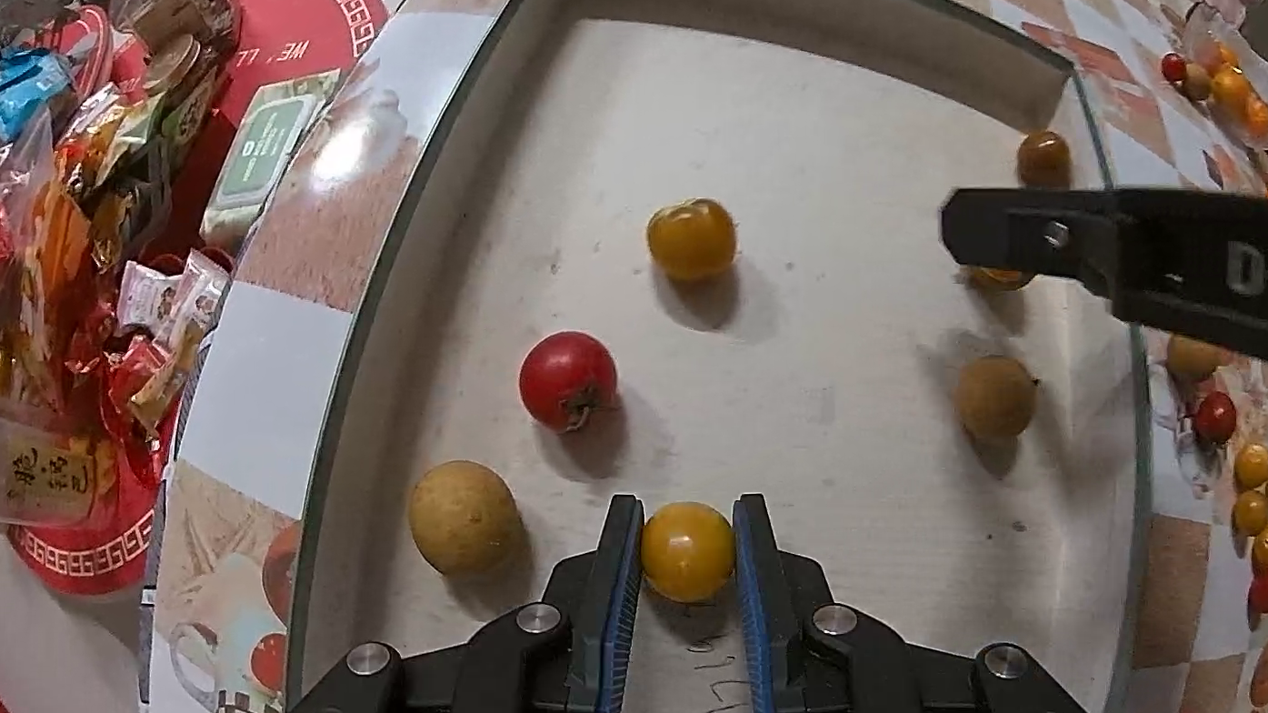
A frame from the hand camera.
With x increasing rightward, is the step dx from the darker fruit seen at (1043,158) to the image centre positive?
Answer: no
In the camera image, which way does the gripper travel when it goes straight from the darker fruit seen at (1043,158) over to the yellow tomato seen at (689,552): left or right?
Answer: left
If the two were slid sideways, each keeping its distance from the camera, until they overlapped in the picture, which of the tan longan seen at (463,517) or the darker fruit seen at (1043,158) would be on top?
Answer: the tan longan
